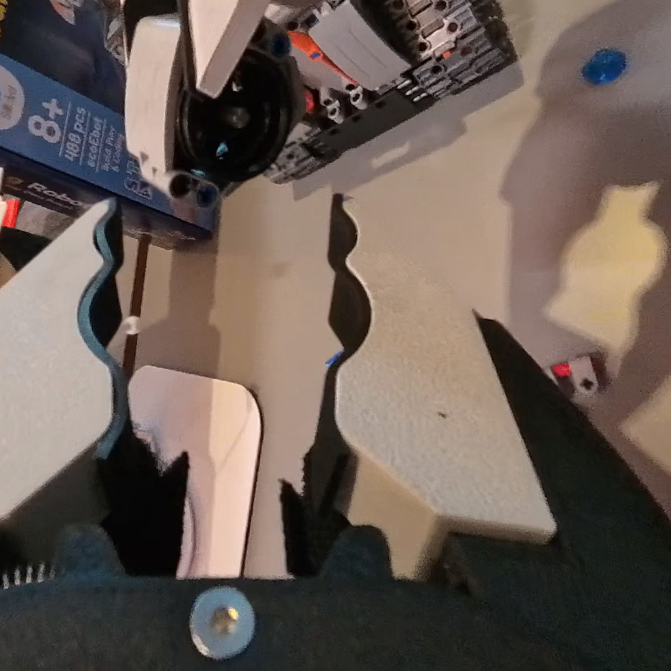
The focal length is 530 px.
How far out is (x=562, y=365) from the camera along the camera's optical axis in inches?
9.81

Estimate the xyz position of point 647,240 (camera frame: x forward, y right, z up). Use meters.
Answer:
(0.240, 0.121, 0.042)

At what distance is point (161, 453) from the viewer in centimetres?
40.3

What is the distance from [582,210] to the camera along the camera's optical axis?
25.5 cm

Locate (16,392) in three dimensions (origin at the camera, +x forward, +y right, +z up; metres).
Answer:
(0.071, -0.047, -0.008)

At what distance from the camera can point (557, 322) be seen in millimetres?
257

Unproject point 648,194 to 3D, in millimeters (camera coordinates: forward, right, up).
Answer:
(241, 124, 61)

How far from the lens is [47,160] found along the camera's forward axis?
0.953 feet

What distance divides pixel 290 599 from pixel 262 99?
9.9 centimetres

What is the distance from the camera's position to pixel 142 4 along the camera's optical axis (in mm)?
114

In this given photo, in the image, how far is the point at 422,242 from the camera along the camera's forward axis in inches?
11.80

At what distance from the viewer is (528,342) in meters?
0.26

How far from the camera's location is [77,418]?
0.230ft
